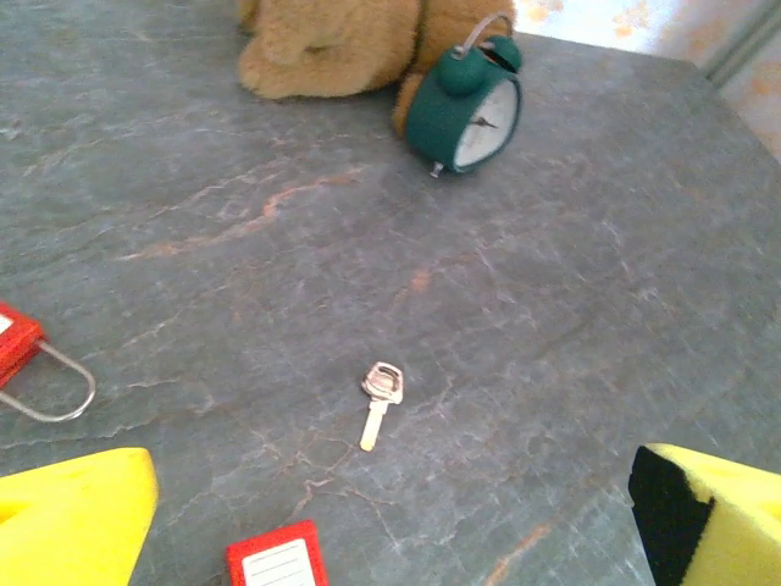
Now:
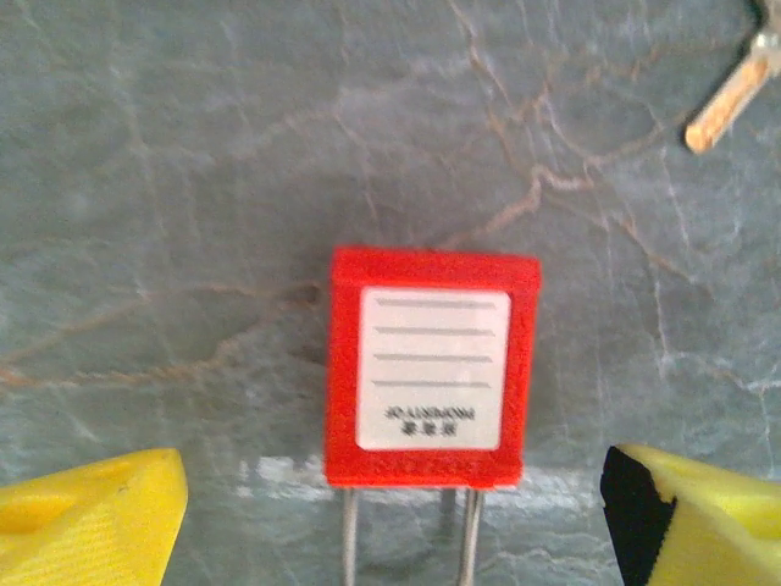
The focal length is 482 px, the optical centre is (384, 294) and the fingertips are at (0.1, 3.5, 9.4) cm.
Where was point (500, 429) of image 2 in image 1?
out of view
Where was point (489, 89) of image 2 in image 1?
[276, 457]
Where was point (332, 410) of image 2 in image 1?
out of view
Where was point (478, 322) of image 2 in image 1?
[293, 555]
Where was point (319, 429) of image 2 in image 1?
out of view
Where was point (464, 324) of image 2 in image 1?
[287, 558]
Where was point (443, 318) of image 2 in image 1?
[278, 559]
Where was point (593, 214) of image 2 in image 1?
[337, 491]
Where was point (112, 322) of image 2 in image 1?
out of view
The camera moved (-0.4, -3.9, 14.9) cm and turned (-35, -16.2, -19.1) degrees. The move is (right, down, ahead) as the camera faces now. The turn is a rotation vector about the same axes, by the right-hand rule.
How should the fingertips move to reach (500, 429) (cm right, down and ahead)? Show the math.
Same point in image 1: out of view, so can't triangulate
Depth by eye ~ 9.1 cm
Right of the camera = (x - centre x) * depth / focal length = (500 - 384) * 9.1 / 482 = 2.2 cm
Down from the camera = (y - centre y) * depth / focal length = (429 - 294) * 9.1 / 482 = 2.5 cm
Offset = (right, down, depth) - fingertips = (2.2, 2.5, 9.1) - (0.1, 3.5, 9.4) = (2.1, -1.0, -0.3) cm
Would the fingertips close on that exact spot? maybe
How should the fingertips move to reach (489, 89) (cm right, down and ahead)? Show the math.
Same point in image 1: (276, 457)
Lens distortion: small
Without the rotation = (276, 457) rotated by (35, 16.2, 19.1) degrees = (420, 135)
Parallax in x = 420 - 489 = -69 px
Pixels from centre = 420 - 384 = 36 px
Depth = (focal length * move right - pixels from centre * move ahead) / parallax = (482 * (-0.4) - 36 * 14.9) / (-69) = (-192.8 - 536.4) / (-69) = -729.2 / (-69) = 10.6 cm
Right of the camera = (x - centre x) * depth / focal length = (489 - 384) * 10.6 / 482 = 2.3 cm
Down from the camera = (y - centre y) * depth / focal length = (89 - 294) * 10.6 / 482 = -4.5 cm
Offset = (right, down, depth) - fingertips = (2.3, -4.5, 10.6) - (0.1, 3.5, 9.4) = (2.2, -8.0, 1.2) cm
Would the fingertips close on that exact spot? no
